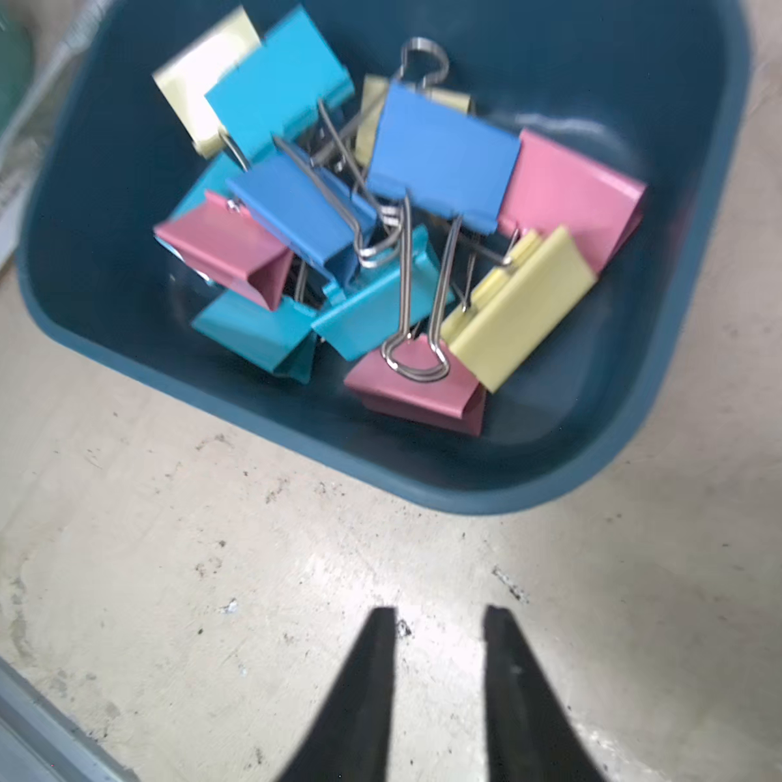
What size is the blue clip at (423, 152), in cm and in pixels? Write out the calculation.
Actual size ≈ 5.2 cm
Edge pixels: (376, 135), (508, 184)
Apparent size = √((508 − 376)² + (184 − 135)²) = 141 px
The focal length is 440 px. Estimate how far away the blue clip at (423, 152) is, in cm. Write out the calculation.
Distance = focal length × actual size / apparent size = 440 × 5.2 / 141 = 16.2 cm
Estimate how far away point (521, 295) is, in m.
0.148
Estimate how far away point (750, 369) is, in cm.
15.1
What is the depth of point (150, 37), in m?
0.189
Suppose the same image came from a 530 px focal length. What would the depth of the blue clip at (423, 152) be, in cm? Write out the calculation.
Distance = focal length × actual size / apparent size = 530 × 5.2 / 141 = 19.5 cm
